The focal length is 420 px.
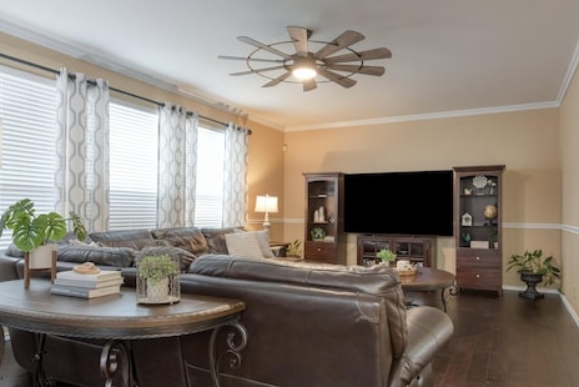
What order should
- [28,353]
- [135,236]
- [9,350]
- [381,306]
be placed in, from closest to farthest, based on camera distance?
[381,306] → [28,353] → [9,350] → [135,236]

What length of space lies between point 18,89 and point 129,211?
1698 millimetres

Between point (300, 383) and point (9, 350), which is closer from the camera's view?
point (300, 383)

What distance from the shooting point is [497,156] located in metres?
6.36

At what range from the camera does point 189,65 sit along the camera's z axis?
486 centimetres

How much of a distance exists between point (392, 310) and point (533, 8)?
3.01m

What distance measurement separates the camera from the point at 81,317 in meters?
1.51

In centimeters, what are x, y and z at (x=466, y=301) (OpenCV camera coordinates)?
(235, 144, 540)

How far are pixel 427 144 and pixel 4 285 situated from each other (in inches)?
243

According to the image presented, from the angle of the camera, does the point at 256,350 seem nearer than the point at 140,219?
Yes

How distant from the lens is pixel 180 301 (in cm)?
177

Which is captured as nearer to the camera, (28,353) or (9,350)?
(28,353)

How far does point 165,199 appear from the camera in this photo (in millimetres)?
5399

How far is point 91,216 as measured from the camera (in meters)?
4.46

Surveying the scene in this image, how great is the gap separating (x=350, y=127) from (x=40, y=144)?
497 centimetres

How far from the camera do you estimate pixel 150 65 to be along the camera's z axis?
4885mm

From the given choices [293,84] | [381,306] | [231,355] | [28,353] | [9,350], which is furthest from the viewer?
[293,84]

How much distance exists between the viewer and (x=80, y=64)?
4514 mm

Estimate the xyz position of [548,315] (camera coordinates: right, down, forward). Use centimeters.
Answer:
(296, 139, 461)

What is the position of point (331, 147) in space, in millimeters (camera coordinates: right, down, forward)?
(779, -837, 7733)

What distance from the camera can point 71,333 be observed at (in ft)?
4.95

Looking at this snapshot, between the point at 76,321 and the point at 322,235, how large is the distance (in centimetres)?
596

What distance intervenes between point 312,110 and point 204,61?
98.1 inches
